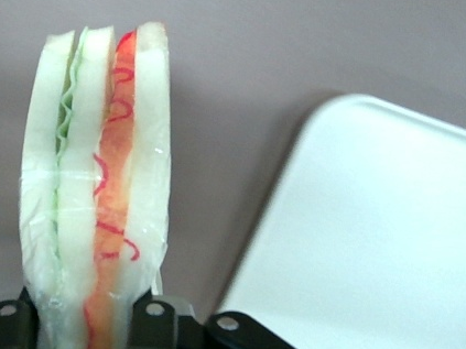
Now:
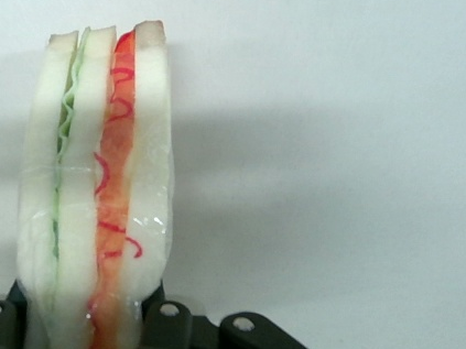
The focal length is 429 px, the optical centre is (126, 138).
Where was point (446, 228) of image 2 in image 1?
out of view
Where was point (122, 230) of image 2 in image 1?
moved
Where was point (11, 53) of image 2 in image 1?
[353, 193]
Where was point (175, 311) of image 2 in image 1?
on the gripper
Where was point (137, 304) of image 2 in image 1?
moved
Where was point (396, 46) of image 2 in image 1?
out of view
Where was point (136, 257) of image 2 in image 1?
moved
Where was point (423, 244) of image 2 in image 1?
out of view
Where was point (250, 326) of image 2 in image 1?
on the gripper
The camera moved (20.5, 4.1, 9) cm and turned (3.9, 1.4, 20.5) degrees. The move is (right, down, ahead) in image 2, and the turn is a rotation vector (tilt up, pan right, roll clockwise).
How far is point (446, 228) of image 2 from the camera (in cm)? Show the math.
Match in image 1: out of view, so can't triangulate
Depth by eye: about 23.6 cm
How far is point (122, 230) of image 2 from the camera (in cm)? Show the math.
Match in image 1: it moved, so can't triangulate
Depth by eye: about 11.9 cm
